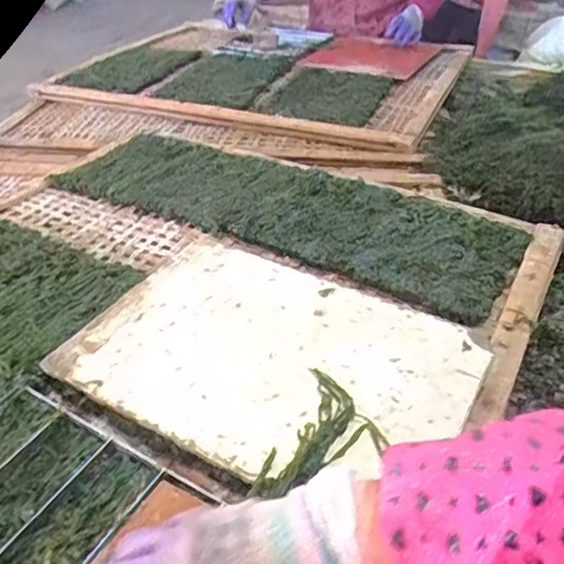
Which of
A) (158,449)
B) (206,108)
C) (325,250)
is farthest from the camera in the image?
(206,108)

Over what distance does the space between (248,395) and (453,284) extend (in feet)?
0.96

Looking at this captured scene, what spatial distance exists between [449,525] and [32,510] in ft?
1.09

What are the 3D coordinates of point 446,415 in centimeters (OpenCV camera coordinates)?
(14.7, 11.9, 51.0)

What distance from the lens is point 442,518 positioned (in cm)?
27.8

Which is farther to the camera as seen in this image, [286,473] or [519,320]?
[519,320]

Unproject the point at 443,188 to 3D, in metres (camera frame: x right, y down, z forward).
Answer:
(0.279, -0.161, 0.984)

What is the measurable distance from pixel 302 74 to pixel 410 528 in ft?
4.12

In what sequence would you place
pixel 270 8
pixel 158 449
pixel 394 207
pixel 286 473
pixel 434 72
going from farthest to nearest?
pixel 270 8
pixel 434 72
pixel 394 207
pixel 158 449
pixel 286 473

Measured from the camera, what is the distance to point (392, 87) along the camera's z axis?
1.35 m

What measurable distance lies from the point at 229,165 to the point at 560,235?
512 mm

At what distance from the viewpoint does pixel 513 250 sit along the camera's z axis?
76.4 centimetres

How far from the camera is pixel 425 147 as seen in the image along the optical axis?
114.6cm

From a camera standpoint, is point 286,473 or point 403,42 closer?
point 286,473

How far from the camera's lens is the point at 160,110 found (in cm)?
127.4

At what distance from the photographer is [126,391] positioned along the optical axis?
53.8 cm

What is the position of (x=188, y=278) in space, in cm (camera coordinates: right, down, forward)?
(-11.0, -0.4, 67.4)

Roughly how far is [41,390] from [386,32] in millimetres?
1450

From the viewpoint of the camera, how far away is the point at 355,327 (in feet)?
1.98

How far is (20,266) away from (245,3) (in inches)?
48.65

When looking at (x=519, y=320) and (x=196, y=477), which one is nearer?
(x=196, y=477)

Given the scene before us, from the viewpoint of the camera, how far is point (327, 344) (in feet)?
1.91

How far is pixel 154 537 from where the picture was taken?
32.0 centimetres
